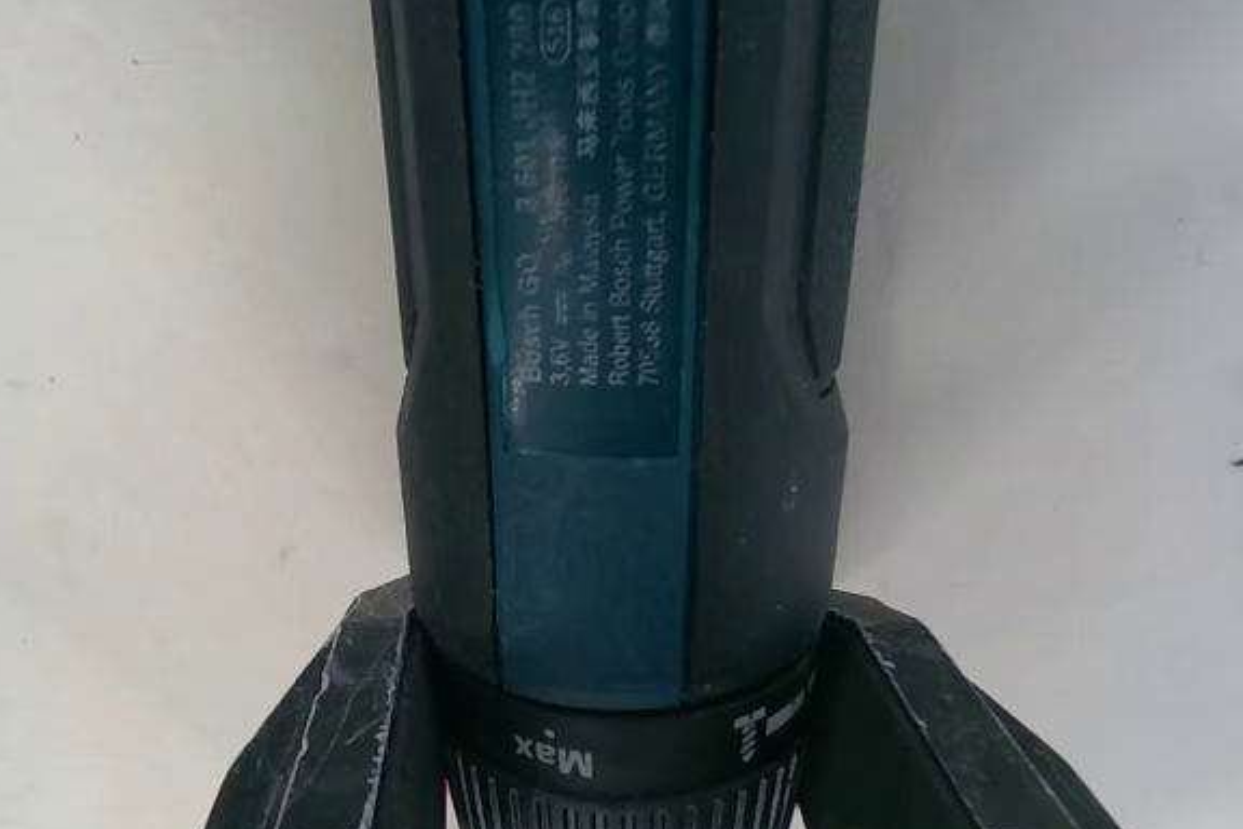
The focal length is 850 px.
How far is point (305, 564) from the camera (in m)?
0.104
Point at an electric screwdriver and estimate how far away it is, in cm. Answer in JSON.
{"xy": [626, 167], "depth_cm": 5.5}
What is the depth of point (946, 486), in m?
0.086
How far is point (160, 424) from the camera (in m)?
0.097
